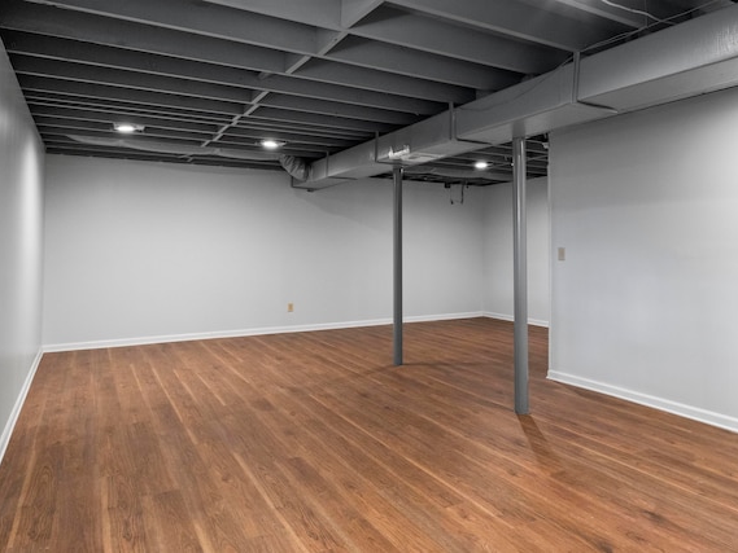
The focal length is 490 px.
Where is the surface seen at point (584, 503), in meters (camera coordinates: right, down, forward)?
(1.05, 1.10, 2.38)

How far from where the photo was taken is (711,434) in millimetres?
3271

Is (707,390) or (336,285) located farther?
(336,285)

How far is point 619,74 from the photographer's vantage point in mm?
2709

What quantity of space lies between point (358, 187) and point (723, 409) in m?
5.81

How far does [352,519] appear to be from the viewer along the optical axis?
7.34ft

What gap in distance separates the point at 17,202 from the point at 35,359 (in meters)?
2.52

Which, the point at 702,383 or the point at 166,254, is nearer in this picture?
the point at 702,383

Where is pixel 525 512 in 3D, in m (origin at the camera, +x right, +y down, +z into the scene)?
(0.74, 1.11, 2.30)

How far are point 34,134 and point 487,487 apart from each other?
493cm

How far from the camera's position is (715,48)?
2.32 meters

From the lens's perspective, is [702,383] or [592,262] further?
[592,262]

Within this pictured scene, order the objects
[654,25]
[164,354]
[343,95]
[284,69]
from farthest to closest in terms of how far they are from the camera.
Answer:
[164,354] → [343,95] → [284,69] → [654,25]

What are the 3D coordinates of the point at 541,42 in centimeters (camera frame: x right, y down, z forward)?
(97, -131, 274)

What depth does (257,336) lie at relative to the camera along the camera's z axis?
23.3 feet

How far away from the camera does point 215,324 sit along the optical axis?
695 centimetres

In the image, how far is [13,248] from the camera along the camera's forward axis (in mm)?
3360

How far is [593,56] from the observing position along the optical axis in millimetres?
2830

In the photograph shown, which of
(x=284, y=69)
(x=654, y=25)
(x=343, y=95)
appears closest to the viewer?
(x=654, y=25)

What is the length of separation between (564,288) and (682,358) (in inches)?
45.0

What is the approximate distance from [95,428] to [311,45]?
295 cm

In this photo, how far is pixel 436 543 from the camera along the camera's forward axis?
2.04m

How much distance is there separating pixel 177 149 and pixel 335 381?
3.20 m
